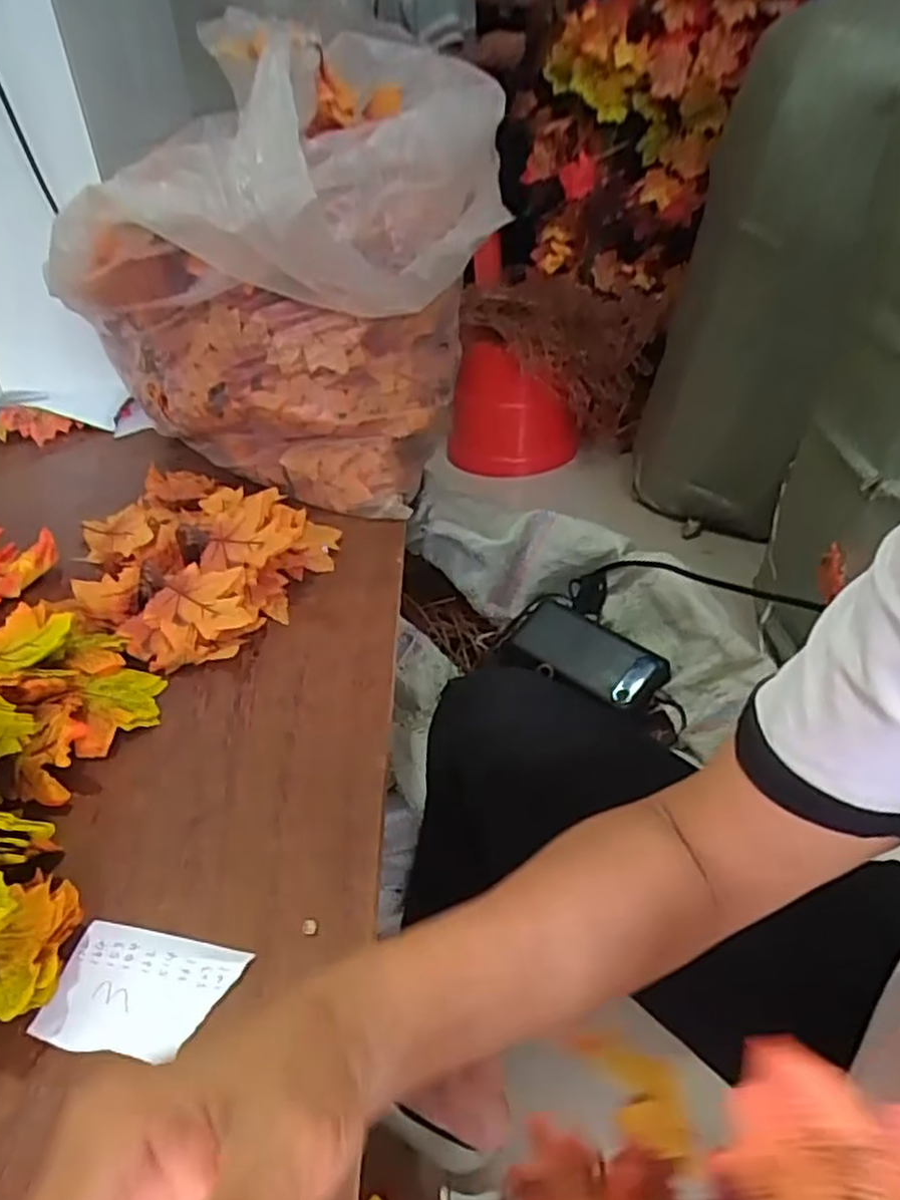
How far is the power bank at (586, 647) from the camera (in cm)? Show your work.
Edge pixels: (516, 620), (658, 692)
Actual size ≈ 16.4 cm
Size in pixels = √((658 - 516)² + (692 - 620)²) = 159 px
Focal length ≈ 730 px
Distance = focal length · actual size / size in pixels = 730 · 16.4 / 159 = 75.3 cm
